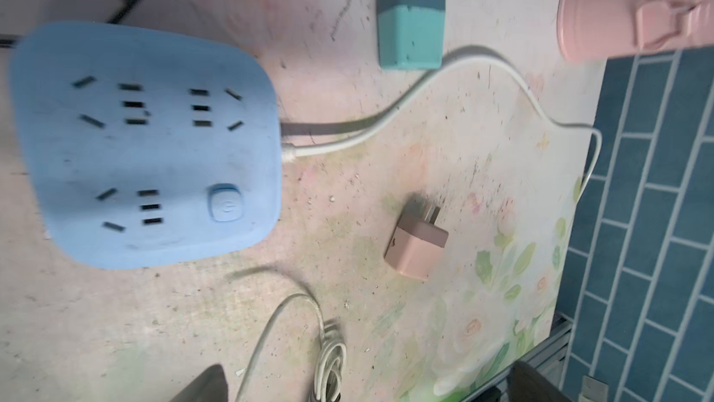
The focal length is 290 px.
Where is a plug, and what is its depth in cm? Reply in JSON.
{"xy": [411, 1], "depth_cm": 17.5}
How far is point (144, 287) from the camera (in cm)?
16.3
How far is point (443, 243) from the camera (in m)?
0.247
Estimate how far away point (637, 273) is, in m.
0.434
